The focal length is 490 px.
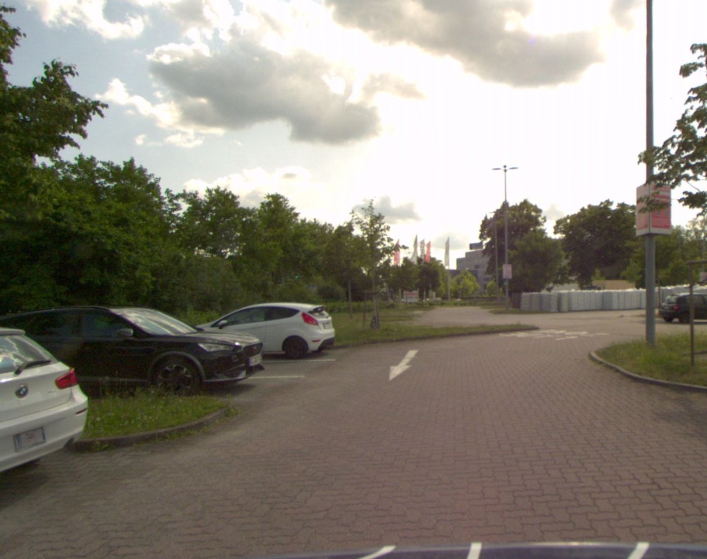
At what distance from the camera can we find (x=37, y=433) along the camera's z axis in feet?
16.0

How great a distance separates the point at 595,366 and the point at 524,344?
5419 millimetres

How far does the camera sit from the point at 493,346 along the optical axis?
14677 mm

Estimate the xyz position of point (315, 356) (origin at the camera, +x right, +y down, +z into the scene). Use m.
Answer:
(-0.88, 2.21, 14.61)

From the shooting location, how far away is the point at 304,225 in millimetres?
66264

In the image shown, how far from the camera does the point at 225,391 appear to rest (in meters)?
8.57

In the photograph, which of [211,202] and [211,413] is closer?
[211,413]

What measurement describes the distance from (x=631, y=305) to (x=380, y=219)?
33738 millimetres

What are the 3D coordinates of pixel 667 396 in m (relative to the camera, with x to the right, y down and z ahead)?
(4.80, 1.80, 6.59)

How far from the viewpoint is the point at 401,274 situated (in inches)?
2298

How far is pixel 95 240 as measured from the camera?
17921 millimetres

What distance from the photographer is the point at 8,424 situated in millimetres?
4641

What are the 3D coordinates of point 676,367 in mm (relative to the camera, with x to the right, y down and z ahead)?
(6078, 1659, 8075)

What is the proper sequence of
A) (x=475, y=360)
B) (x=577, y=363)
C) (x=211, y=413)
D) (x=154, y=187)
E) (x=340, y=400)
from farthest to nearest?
(x=154, y=187) > (x=475, y=360) > (x=577, y=363) > (x=340, y=400) > (x=211, y=413)

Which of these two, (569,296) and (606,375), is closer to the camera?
(606,375)

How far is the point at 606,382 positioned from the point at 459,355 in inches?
216

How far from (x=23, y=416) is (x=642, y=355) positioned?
10253mm

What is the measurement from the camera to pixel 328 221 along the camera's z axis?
256 ft

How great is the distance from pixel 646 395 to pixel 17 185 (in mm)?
9078

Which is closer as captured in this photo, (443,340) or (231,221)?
(443,340)

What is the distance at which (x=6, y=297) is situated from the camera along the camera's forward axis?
17563 mm

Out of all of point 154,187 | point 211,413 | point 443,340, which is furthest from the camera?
point 154,187

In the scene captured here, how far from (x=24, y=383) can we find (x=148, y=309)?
21.5 metres
